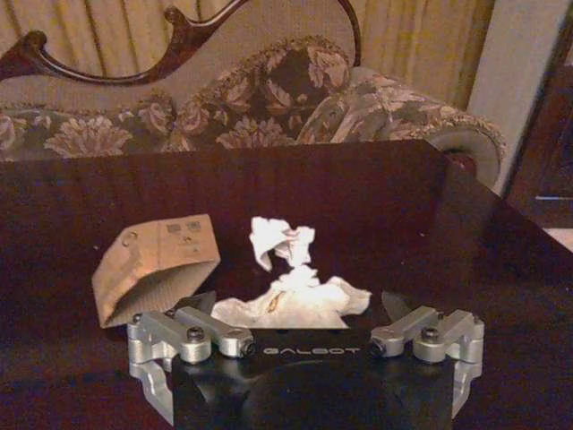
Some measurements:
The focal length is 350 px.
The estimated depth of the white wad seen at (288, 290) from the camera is 24.7 centimetres.
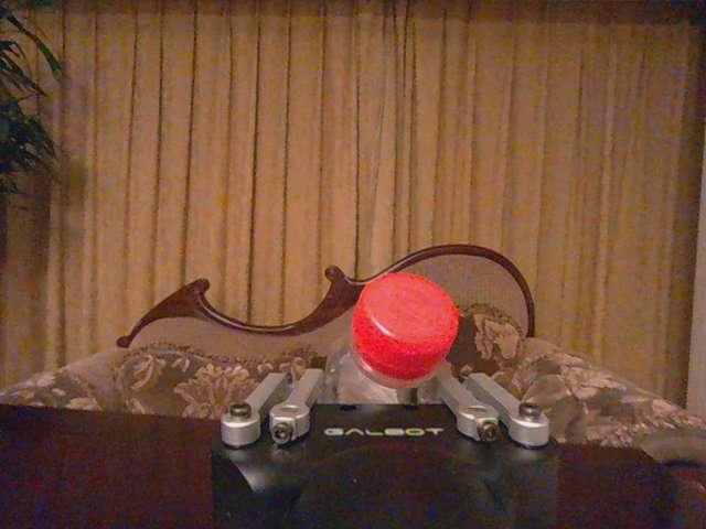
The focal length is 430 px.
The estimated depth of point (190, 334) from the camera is 172.2 centimetres.
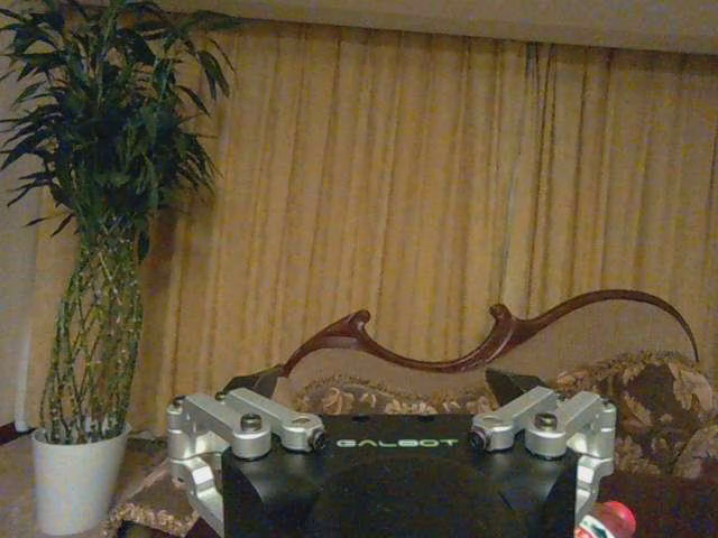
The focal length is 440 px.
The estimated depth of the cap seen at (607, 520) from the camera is 41.1 centimetres.
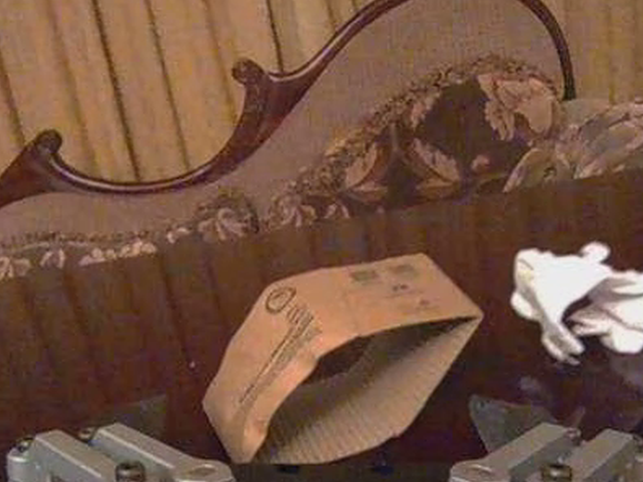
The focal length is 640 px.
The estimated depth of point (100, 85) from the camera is 212.2 centimetres.
